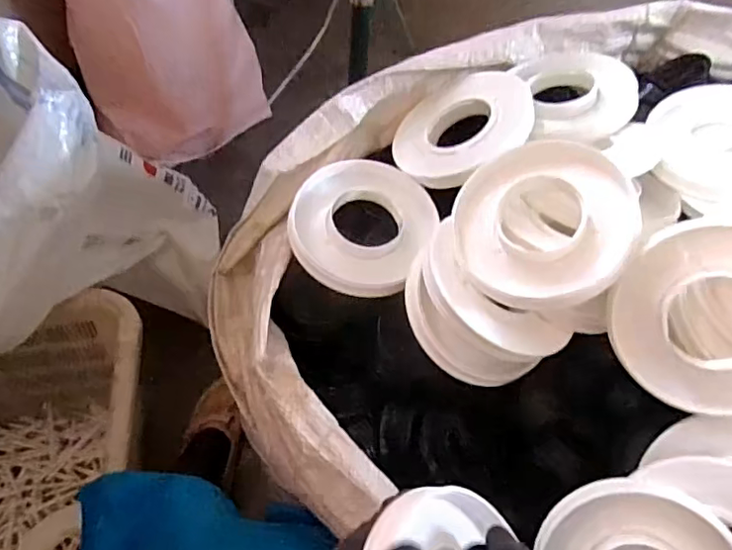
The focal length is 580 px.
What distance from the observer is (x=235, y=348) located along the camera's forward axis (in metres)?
0.512

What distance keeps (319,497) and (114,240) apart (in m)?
0.531

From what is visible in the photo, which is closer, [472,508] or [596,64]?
[472,508]

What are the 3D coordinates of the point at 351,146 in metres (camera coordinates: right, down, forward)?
(-0.014, -0.123, 0.555)

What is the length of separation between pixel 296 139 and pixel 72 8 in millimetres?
797

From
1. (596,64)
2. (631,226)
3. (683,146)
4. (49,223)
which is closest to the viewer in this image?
(631,226)

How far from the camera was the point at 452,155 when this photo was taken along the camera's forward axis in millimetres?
514

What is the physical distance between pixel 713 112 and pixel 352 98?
1.079 ft

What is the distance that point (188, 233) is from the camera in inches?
36.08

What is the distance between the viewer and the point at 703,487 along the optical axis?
0.381m

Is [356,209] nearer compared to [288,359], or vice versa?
[288,359]

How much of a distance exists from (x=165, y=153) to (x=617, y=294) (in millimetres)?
1029

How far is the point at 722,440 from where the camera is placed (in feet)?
1.326

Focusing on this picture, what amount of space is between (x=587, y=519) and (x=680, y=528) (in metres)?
0.056

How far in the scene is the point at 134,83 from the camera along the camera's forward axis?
3.701 feet

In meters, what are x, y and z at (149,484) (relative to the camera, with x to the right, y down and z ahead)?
(-0.217, 0.210, 0.581)

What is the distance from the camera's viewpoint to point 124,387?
680 millimetres

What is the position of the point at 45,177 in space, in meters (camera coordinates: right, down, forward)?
(-0.355, -0.108, 0.639)

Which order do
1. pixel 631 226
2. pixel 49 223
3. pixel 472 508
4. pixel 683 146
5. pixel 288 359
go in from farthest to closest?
1. pixel 49 223
2. pixel 683 146
3. pixel 288 359
4. pixel 631 226
5. pixel 472 508

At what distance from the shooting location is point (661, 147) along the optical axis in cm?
48.4

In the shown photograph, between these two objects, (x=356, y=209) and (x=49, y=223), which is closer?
(x=356, y=209)

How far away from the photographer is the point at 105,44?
1.087 m

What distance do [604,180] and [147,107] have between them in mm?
997
